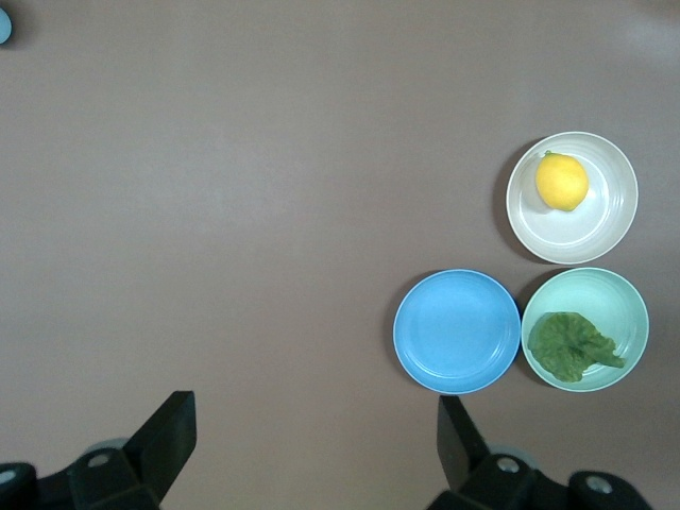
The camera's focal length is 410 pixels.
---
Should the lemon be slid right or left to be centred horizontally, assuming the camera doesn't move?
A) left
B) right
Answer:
A
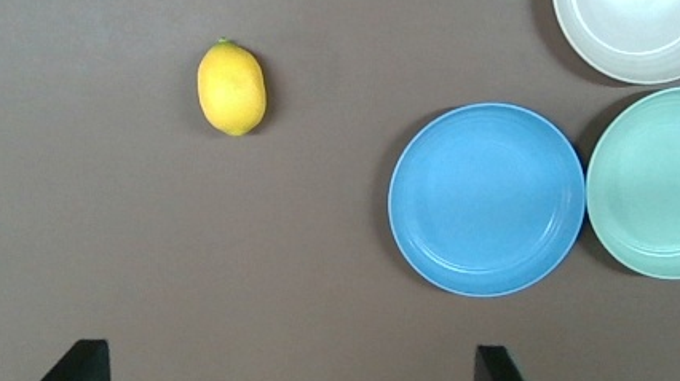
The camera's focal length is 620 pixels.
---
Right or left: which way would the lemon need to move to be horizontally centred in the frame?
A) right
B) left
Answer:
A
